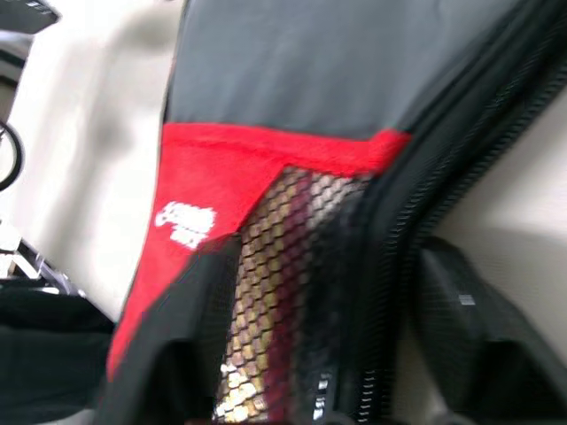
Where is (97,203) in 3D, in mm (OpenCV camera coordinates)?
(-136, -7, 260)

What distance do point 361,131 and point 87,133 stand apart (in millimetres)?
282

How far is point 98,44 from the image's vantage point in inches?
12.64

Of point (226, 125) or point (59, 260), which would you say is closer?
point (226, 125)

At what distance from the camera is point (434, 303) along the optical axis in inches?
2.86

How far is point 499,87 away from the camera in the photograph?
0.085 meters

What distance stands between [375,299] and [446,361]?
0.061ft

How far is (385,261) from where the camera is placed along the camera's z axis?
80mm

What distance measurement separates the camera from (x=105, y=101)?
285 mm

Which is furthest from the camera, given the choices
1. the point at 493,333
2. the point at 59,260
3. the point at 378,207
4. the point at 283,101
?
the point at 59,260

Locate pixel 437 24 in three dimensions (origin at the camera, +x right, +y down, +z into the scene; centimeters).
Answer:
(4.4, -5.2, 9.6)

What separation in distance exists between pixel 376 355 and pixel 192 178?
8.3cm

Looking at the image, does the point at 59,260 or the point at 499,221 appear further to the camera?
the point at 59,260

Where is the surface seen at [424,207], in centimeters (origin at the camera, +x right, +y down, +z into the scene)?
(3.3, -0.1, 7.8)

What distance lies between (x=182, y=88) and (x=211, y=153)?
0.124 feet

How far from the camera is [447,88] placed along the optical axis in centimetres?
9.1

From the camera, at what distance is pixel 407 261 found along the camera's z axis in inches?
3.17

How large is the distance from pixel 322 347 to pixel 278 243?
0.097 ft

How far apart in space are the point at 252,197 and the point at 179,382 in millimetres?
57

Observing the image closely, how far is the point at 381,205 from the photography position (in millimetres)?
82

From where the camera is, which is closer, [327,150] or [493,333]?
[493,333]

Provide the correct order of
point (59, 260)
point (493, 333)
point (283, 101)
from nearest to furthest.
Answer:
point (493, 333)
point (283, 101)
point (59, 260)

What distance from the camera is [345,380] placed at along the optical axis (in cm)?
7.9
